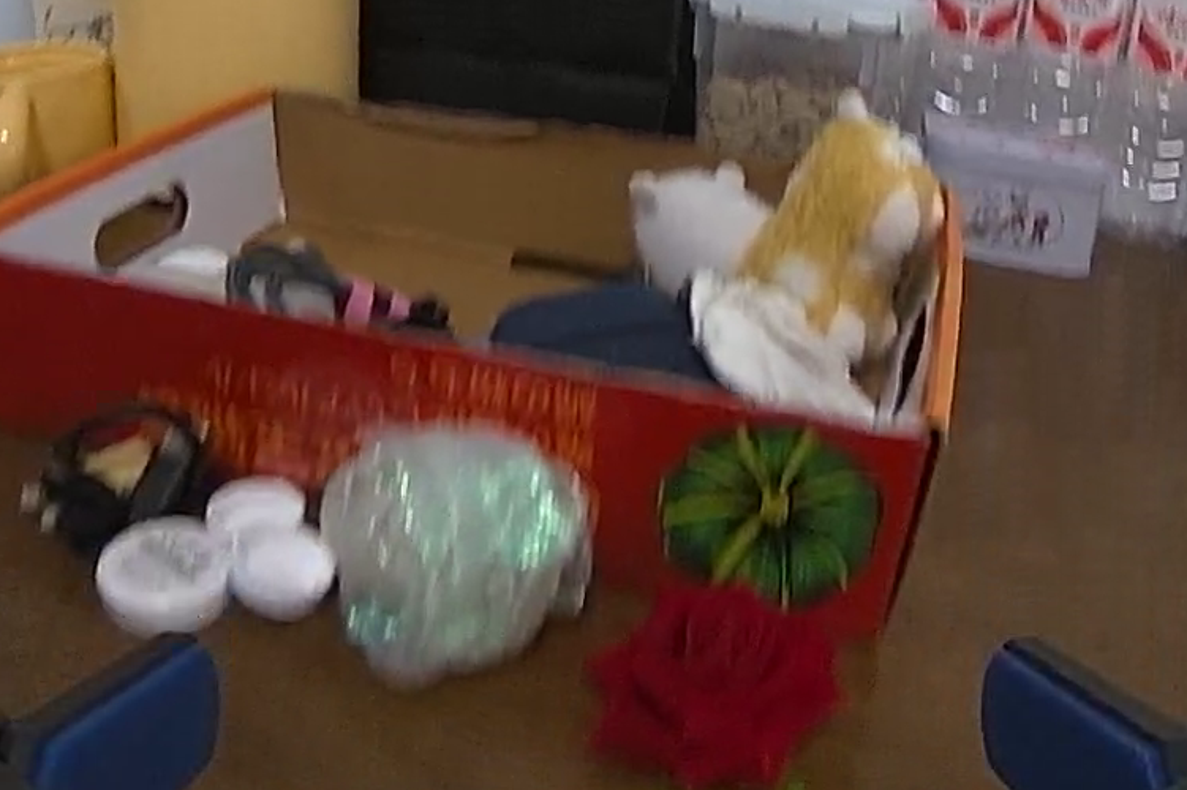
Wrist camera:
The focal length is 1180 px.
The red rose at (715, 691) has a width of 0.058 m.
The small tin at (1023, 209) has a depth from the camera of 0.607 m.
